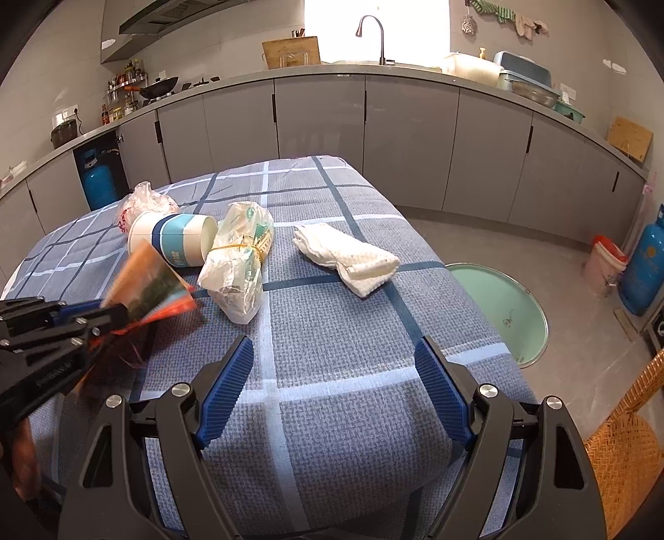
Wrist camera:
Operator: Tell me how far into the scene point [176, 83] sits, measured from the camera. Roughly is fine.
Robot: Approx. 135 centimetres
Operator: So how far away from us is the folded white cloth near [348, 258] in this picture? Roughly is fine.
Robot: Approx. 22 centimetres
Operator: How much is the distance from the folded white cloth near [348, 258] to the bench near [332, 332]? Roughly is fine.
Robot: Approx. 7 centimetres
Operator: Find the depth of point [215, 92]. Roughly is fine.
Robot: Approx. 98 centimetres
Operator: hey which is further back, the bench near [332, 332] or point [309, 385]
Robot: The bench near [332, 332]
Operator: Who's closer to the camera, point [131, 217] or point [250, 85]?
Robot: Point [131, 217]
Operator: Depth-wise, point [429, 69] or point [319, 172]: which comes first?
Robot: Point [319, 172]
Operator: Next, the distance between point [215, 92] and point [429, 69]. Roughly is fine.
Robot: Approx. 128 centimetres
